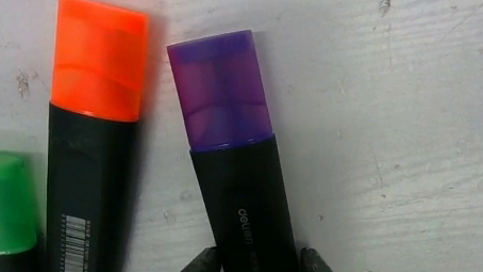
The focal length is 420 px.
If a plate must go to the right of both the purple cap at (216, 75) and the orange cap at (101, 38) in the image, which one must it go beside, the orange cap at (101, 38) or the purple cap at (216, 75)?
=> The purple cap
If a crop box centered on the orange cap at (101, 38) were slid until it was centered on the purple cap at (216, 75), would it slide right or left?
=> Right
